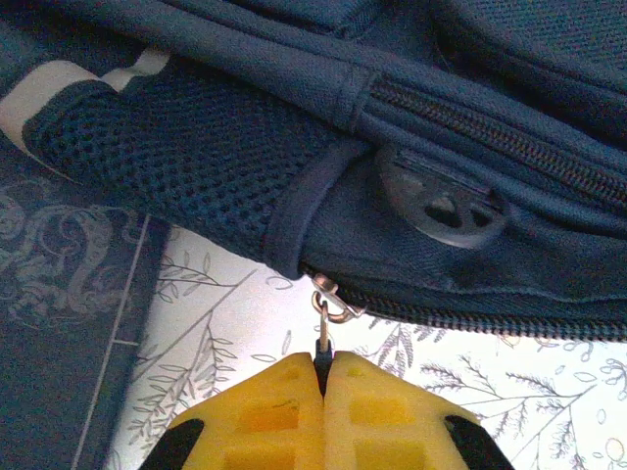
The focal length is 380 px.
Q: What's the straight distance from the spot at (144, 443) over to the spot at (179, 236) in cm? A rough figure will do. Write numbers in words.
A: eight centimetres
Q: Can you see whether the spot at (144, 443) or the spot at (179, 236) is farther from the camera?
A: the spot at (179, 236)
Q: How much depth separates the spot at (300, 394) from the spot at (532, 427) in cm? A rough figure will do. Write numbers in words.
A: nine centimetres
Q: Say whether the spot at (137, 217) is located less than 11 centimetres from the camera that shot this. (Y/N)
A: N
